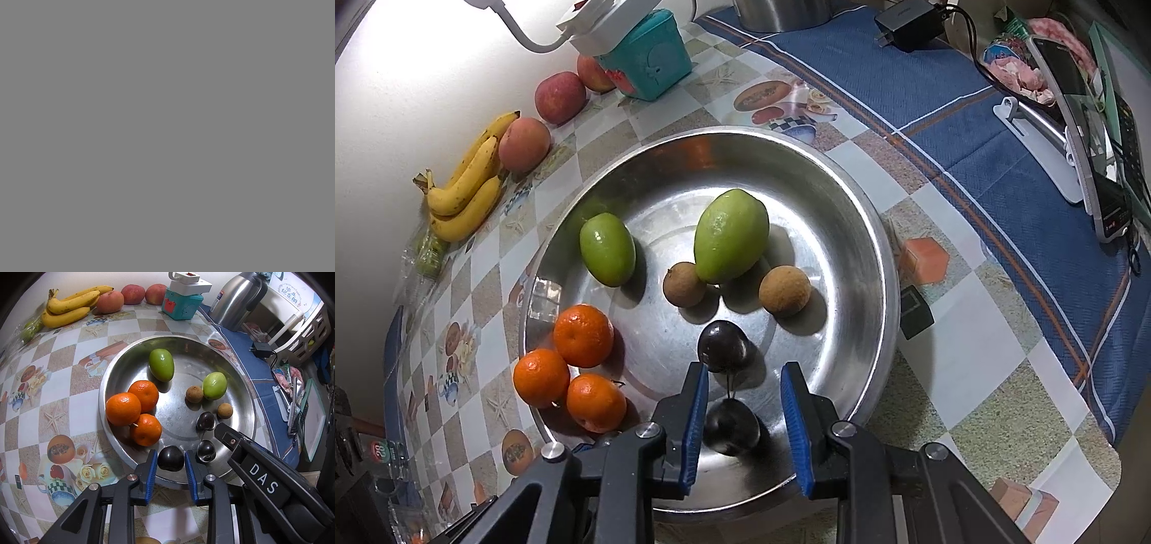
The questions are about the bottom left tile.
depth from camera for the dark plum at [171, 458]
approx. 111 millimeters
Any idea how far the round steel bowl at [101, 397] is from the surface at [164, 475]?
approx. 109 millimeters
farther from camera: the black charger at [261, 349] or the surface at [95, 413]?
the black charger at [261, 349]
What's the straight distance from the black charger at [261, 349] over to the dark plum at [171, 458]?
approx. 417 millimeters
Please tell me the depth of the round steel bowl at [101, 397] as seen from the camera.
approx. 127 millimeters
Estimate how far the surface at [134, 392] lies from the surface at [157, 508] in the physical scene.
approx. 145 millimeters
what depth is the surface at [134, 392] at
approx. 138 millimeters
